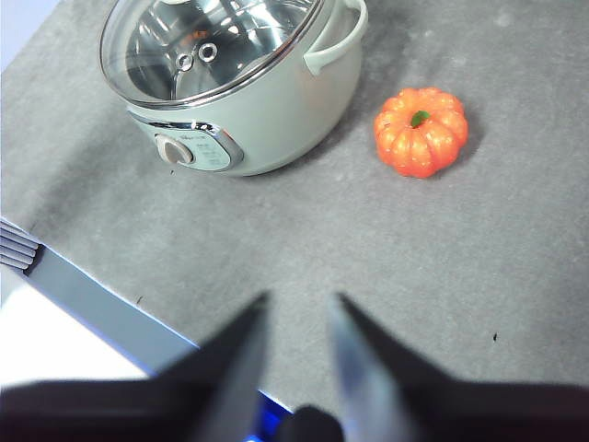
Question: If we want the lid and the orange pumpkin less likely to touch, which way should the orange pumpkin be nudged sideways in the picture, left or right?
1) right 2) left
Answer: 1) right

Question: Using pixel coordinates with the origin at the top-left corner, does the lid have a larger x value than the orange pumpkin?
1) no 2) yes
Answer: 1) no

